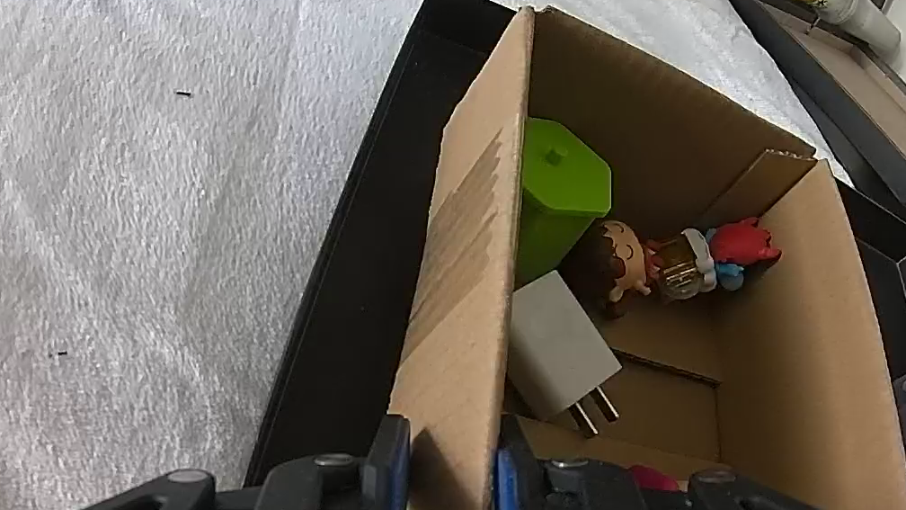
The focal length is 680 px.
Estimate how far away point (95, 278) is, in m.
0.206
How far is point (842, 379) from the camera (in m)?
0.212
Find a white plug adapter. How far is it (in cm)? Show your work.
Pixel: (560, 358)
Edges: (516, 389), (600, 332)
Apparent size = √((600 − 516)² + (389 − 332)²) = 102 px
Real size ≈ 3.6 cm
Distance from the camera = focal length × real size / apparent size = 680 × 3.6 / 102 = 24.0 cm
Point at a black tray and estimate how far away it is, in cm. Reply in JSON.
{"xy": [334, 282], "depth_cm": 23.3}
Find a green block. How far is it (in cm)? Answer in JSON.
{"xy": [555, 201], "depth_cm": 23.0}
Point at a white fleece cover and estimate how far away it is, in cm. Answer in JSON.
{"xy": [11, 119], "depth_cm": 22.4}
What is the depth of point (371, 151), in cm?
27.7
